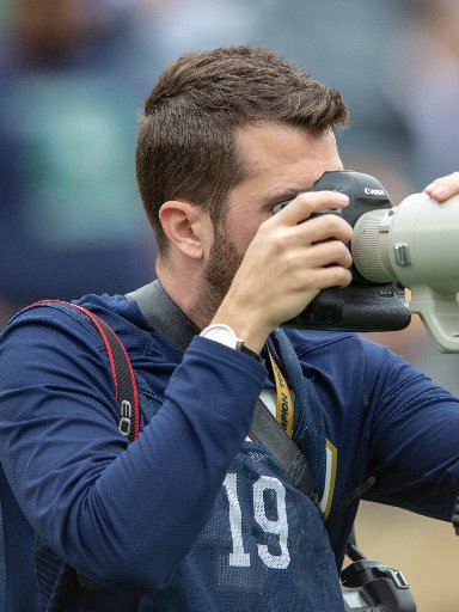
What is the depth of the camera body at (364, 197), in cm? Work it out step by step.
Edges: (347, 170), (347, 331)
Physical size ≈ 15.7 cm
Size in the image = 331 - 170 = 161 px
Focal length ≈ 12530 px
Distance = focal length × physical size / size in the image = 12530 × 15.7 / 161 = 1221.9 cm
